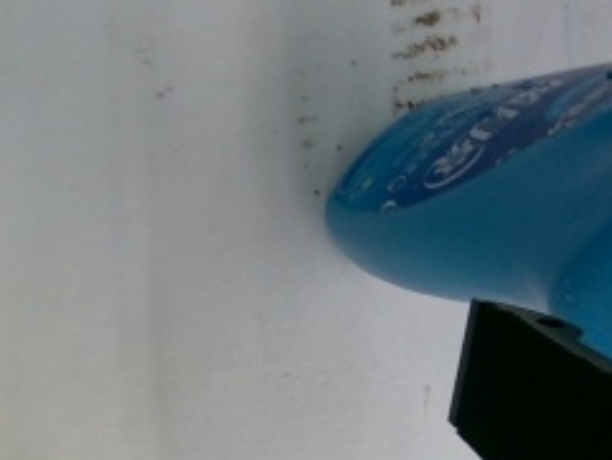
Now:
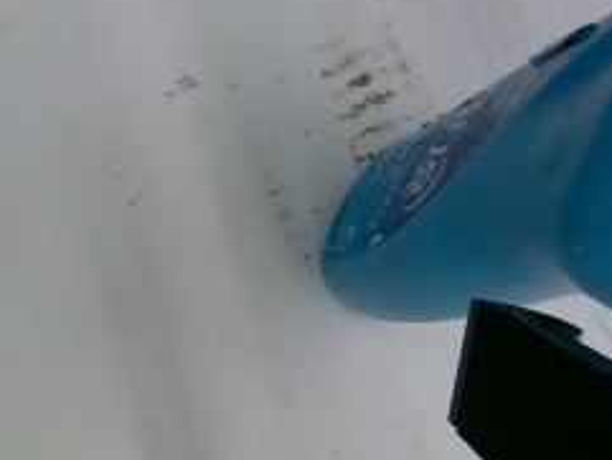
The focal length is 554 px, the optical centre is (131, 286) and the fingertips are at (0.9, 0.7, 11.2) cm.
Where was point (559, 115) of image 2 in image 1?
[610, 153]
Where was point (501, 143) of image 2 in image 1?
[544, 156]
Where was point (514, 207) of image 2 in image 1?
[529, 229]
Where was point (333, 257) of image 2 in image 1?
[341, 203]
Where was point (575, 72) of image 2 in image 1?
out of view
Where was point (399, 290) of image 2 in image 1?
[394, 258]
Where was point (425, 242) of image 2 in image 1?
[436, 228]
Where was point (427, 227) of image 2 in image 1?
[443, 215]
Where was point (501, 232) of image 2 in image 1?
[508, 246]
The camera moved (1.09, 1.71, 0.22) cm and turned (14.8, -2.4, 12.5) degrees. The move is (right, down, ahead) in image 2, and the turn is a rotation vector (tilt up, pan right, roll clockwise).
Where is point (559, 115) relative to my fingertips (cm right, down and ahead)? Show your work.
Same point in image 1: (610, 153)
Lens distortion: small
Without the rotation = (610, 153) rotated by (-14.8, 2.4, -12.5) degrees = (601, 195)
Parallax in y = 195 − 115 = 80 px
Pixels from centre = 195 − 286 = -91 px
Depth = (focal length × move down − pixels from centre × move ahead) ÷ parallax = (554 × 1.71 − (-91) × 0.22) ÷ 80 = (947.34 − (-20.02)) ÷ 80 = 967.36 ÷ 80 = 12.1 cm
Right of the camera ≈ 9.5 cm
Down from the camera ≈ -3.8 cm
Offset = (right, down, depth) − fingertips = (9.5, -3.8, 12.1) − (0.9, 0.7, 11.2) = (8.6, -4.5, 0.9) cm
Between the fingers? no
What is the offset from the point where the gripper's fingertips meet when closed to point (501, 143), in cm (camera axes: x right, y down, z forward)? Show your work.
Same point in image 1: (544, 156)
Lens distortion: small
Without the rotation = (544, 156) rotated by (-14.8, 2.4, -12.5) degrees = (538, 212)
Parallax in y = 212 − 143 = 69 px
Pixels from centre = 212 − 286 = -74 px
Depth = (focal length × move down − pixels from centre × move ahead) ÷ parallax = (554 × 1.71 − (-74) × 0.22) ÷ 69 = (947.34 − (-16.28)) ÷ 69 = 963.62 ÷ 69 = 14.0 cm
Right of the camera ≈ 9.5 cm
Down from the camera ≈ -3.6 cm
Offset = (right, down, depth) − fingertips = (9.5, -3.6, 14.0) − (0.9, 0.7, 11.2) = (8.6, -4.3, 2.8) cm
Between the fingers? no
